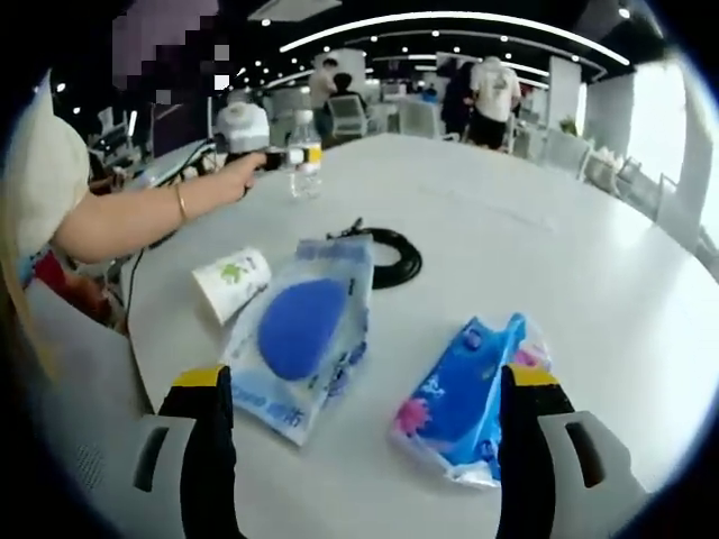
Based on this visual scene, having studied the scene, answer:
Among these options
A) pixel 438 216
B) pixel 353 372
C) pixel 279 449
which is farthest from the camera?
pixel 438 216

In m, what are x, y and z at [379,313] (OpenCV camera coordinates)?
(0.015, 0.049, 0.234)

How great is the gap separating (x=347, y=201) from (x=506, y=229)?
287 mm

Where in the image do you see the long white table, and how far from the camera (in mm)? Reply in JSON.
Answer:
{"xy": [562, 258], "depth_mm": 276}

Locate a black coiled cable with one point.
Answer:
[389, 254]

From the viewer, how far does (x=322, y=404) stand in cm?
15.9

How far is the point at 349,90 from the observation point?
2385mm

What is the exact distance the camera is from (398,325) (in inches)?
8.73

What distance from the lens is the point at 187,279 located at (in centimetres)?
29.0

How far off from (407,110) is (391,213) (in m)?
2.303

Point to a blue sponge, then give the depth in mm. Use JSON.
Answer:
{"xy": [300, 332], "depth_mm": 205}

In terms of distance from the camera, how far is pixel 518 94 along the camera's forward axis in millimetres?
1541

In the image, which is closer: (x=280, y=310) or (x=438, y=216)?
(x=280, y=310)

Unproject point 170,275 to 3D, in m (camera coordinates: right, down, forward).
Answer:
(-0.323, 0.018, 0.300)

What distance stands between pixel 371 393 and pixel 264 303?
0.142 m

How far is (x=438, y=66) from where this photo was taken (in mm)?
2106

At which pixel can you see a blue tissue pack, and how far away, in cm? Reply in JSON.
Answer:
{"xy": [466, 384], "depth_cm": 15.6}

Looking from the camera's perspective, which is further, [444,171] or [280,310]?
[444,171]

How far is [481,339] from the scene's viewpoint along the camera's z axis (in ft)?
0.613

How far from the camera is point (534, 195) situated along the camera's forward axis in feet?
1.480

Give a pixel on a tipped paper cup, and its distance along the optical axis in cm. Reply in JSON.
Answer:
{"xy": [230, 281], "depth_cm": 21.1}

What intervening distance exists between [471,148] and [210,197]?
0.904 metres
